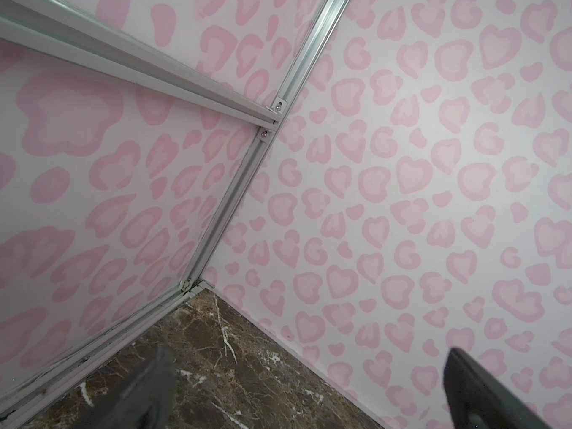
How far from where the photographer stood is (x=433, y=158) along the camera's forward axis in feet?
1.788

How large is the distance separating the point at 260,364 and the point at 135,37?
541 mm

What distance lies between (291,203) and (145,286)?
32.6 cm

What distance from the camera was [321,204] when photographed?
2.028 ft

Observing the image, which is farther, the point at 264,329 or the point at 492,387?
the point at 264,329

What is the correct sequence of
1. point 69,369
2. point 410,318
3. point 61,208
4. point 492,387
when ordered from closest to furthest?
point 492,387 < point 61,208 < point 69,369 < point 410,318

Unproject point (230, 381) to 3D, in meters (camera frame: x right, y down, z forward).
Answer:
(-0.095, 0.272, 0.518)

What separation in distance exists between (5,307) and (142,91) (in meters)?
0.258

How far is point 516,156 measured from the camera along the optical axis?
0.507m

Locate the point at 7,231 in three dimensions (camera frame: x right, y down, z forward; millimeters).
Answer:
(-253, 13, 280)

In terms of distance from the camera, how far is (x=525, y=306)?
21.19 inches

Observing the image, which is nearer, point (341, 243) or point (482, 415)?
point (482, 415)

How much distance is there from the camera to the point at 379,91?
551 mm

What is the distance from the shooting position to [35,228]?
30.2cm

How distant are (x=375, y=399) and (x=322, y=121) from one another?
0.594 meters

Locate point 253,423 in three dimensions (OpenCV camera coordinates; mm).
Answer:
(-50, 314, 477)

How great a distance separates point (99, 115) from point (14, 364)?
32.2 centimetres

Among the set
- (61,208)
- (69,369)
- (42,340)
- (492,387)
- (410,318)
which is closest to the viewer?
(492,387)

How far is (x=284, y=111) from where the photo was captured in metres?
0.579

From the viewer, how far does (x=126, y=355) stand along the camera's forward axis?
46.0 centimetres

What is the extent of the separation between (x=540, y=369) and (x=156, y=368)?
0.757 meters

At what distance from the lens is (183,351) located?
51.7 centimetres

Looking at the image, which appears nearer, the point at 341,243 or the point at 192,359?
the point at 192,359
